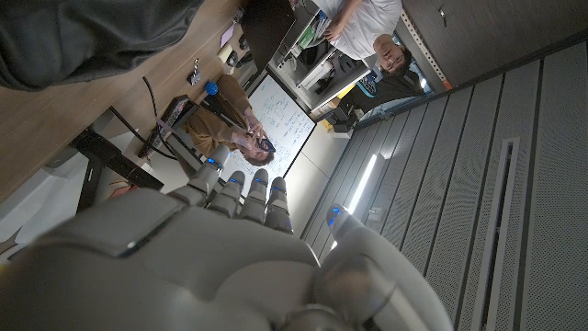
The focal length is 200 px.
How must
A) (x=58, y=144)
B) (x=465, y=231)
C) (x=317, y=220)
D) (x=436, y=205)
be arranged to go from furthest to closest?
(x=317, y=220) > (x=436, y=205) > (x=465, y=231) > (x=58, y=144)

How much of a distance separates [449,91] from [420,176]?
3.157 feet

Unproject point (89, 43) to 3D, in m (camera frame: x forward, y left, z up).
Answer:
(0.215, 0.211, 0.124)

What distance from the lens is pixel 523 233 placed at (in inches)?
40.71

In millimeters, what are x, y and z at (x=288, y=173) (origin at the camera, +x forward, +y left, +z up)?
(2219, 19, -25)

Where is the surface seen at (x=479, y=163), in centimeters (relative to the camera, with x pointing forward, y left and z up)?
(141.6, -131.6, 4.9)

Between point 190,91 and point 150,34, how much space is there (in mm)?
714

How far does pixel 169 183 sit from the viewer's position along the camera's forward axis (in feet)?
6.125

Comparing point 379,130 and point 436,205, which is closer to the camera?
point 436,205

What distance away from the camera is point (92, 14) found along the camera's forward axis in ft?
0.627

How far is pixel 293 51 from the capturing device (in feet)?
6.956

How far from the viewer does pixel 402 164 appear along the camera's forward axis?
1.943 meters

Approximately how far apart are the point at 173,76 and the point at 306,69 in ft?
6.627

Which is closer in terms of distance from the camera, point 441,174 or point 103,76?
point 103,76

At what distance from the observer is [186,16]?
293 mm

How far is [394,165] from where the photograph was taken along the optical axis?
2.014 m

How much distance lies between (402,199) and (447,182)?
13.04 inches

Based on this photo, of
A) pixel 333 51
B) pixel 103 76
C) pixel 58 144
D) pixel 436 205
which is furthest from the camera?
pixel 333 51

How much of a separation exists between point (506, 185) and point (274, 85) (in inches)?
78.39

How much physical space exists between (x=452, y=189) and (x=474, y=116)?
679 millimetres

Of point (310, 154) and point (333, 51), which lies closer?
point (333, 51)

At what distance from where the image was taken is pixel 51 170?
0.399m

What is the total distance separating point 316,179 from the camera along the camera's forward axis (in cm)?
262.9
